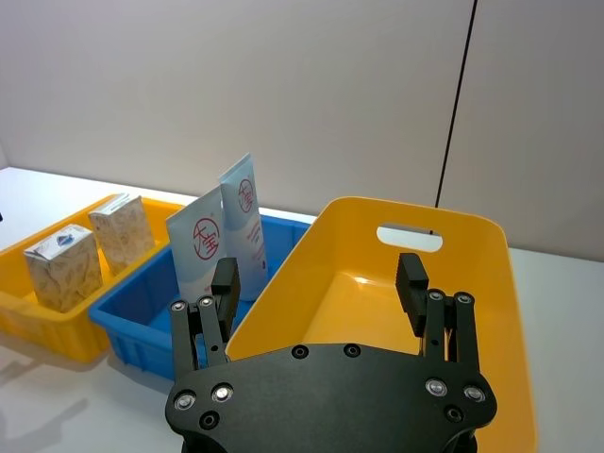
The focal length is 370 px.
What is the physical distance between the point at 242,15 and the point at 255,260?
0.37 metres

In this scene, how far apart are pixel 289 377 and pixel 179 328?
0.06 m

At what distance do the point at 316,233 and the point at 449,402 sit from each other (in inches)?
12.31

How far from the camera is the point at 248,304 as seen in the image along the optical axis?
0.46 meters

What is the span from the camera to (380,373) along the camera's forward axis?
0.11 meters

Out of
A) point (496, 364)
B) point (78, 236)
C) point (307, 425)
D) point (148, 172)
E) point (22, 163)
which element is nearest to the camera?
point (307, 425)

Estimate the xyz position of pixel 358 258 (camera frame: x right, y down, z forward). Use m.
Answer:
(0.073, 0.045, 0.500)

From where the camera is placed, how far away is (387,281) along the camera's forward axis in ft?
1.62

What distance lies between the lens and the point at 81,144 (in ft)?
2.51

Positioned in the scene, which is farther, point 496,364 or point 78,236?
point 78,236

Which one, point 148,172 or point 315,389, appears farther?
point 148,172

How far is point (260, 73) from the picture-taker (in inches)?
22.57

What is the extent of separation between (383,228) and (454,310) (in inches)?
18.65

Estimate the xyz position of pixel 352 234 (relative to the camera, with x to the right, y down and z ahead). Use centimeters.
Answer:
(6.4, 1.3, 48.5)

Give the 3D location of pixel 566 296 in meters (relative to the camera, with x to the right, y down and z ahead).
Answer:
(0.342, 0.094, 0.477)

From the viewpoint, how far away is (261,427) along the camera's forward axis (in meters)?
0.10

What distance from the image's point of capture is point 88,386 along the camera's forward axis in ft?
1.20

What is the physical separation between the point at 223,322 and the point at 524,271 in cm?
50.5

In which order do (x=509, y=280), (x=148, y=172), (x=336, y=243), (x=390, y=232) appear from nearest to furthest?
(x=509, y=280) → (x=336, y=243) → (x=390, y=232) → (x=148, y=172)

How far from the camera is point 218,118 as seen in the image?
635mm

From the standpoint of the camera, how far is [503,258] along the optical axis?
33.9cm

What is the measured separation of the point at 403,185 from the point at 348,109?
0.498 feet

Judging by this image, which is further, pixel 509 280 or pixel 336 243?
pixel 336 243
